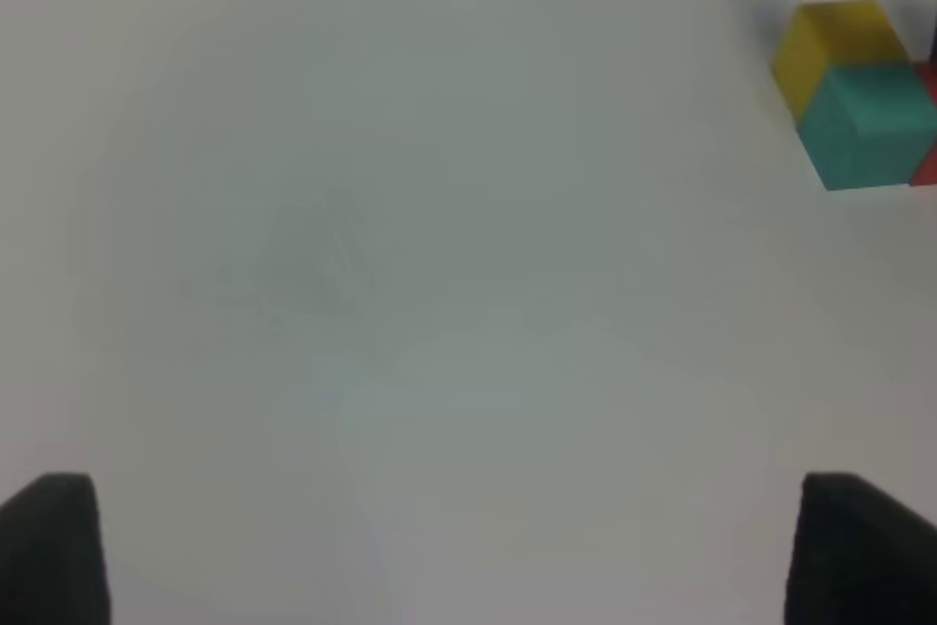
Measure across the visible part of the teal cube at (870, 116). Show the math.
True size ~ 5.3 cm
Endpoints: (866, 66), (877, 186)
Size in the image = sqrt((877 - 866)**2 + (186 - 66)**2) = 121 px
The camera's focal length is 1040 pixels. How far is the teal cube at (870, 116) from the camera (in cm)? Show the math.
Distance from the camera = focal length * true size / size in the image = 1040 * 5.3 / 121 = 45.6 cm
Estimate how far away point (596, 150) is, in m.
0.477
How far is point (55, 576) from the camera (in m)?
0.099
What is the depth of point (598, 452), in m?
0.390
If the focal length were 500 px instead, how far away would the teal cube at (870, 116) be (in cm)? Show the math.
Distance from the camera = focal length * true size / size in the image = 500 * 5.3 / 121 = 21.9 cm
